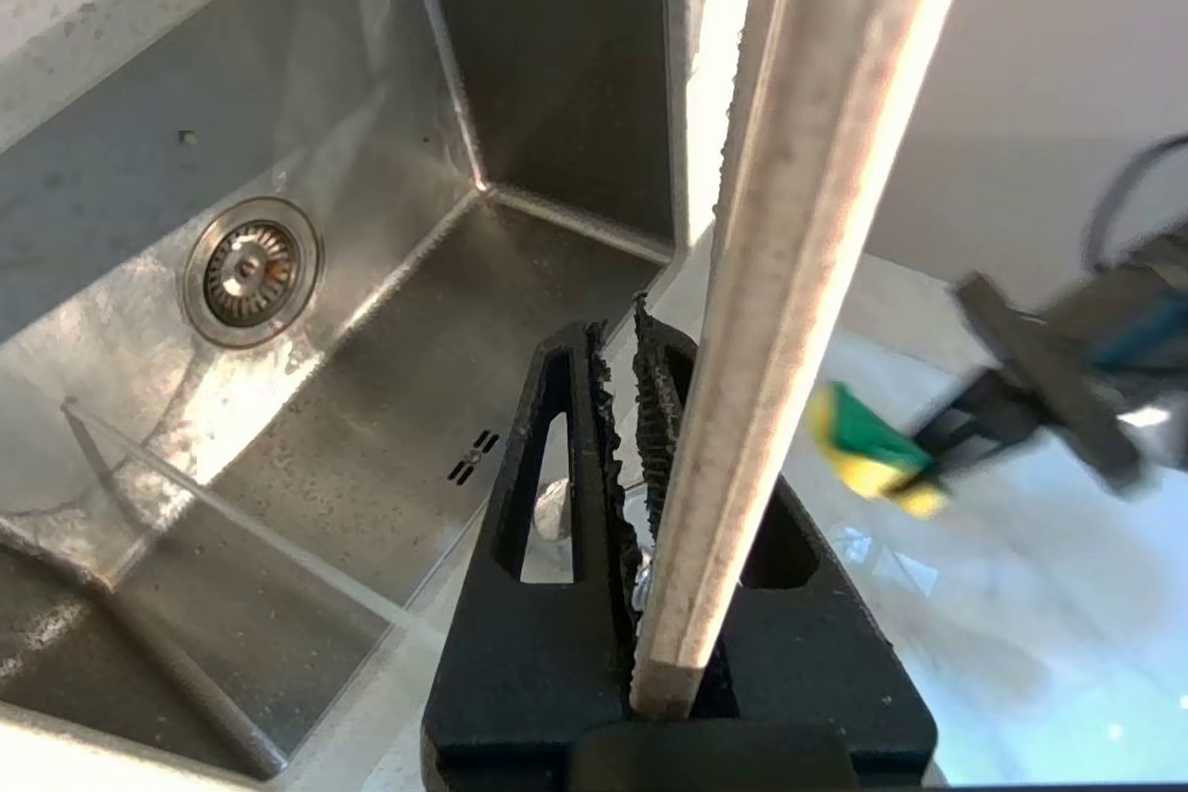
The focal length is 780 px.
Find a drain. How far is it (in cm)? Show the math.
Pixel: (251, 271)
Endpoints: (196, 328), (306, 217)
Apparent size = sqrt((306 - 196)**2 + (328 - 217)**2) = 156 px
Real size ~ 11.4 cm
Depth = focal length * real size / apparent size = 780 * 11.4 / 156 = 57.0 cm
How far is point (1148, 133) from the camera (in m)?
0.565
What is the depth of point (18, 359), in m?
0.453
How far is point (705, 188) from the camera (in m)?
0.641
